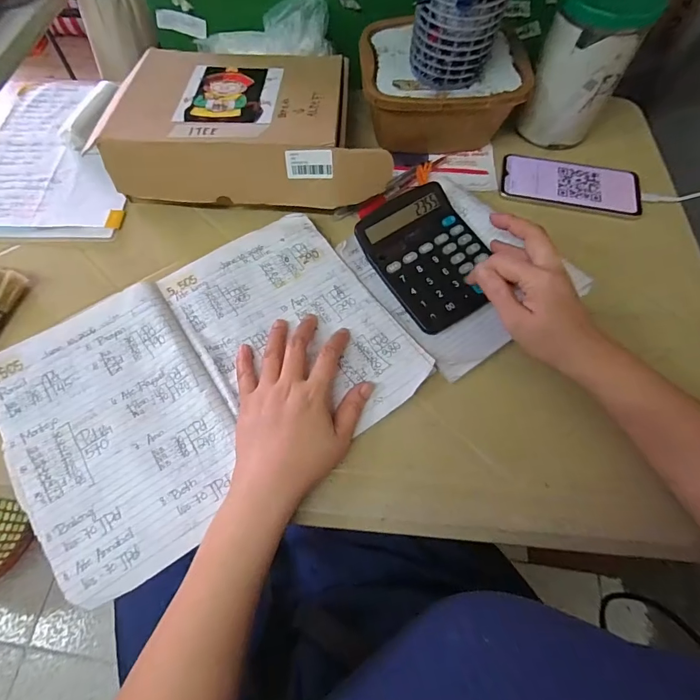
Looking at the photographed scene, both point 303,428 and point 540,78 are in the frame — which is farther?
point 540,78

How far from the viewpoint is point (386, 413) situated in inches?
15.51

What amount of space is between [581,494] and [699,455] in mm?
92

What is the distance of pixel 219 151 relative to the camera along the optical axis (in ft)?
1.415

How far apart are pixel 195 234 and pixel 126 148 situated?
4.62 inches

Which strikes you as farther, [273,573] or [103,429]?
[273,573]

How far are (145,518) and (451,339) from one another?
0.325 meters

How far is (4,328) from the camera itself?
0.422 m

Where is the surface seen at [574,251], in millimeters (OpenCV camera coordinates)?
(279, -125, 536)

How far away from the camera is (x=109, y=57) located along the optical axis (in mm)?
1057

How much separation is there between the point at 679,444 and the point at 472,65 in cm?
41.6

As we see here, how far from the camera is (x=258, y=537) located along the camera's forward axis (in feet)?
1.042

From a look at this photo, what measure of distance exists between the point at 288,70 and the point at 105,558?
1.824ft

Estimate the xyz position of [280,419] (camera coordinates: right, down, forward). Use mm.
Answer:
(-60, 57, 353)

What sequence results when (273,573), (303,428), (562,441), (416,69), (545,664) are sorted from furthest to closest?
(273,573) > (416,69) > (562,441) > (303,428) > (545,664)

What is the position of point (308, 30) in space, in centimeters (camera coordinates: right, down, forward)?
(-5.5, -41.2, 51.1)

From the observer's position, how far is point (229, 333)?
421 millimetres

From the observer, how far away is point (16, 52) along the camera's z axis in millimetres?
900

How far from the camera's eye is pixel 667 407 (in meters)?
0.366

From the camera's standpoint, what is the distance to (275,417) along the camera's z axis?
35.4 centimetres

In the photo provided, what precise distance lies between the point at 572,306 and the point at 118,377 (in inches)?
16.48

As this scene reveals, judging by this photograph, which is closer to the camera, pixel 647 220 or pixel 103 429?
pixel 103 429

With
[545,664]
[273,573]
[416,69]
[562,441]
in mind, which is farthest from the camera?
[273,573]
